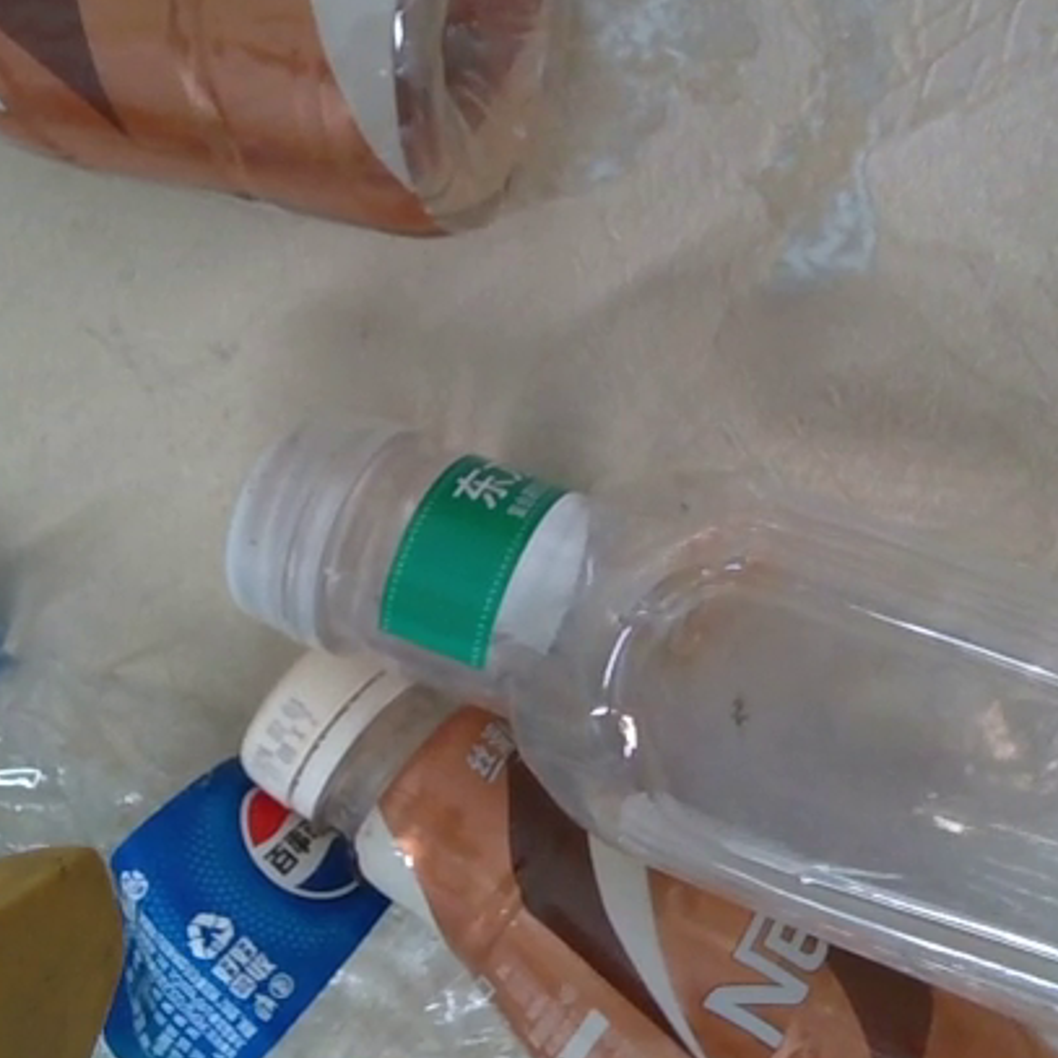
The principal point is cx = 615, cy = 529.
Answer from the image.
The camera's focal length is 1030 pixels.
<question>Assuming the axes x forward, y right, z up, what is the location of the green label in cm relative to the camera?</question>
<answer>(15.6, -2.1, 0.1)</answer>
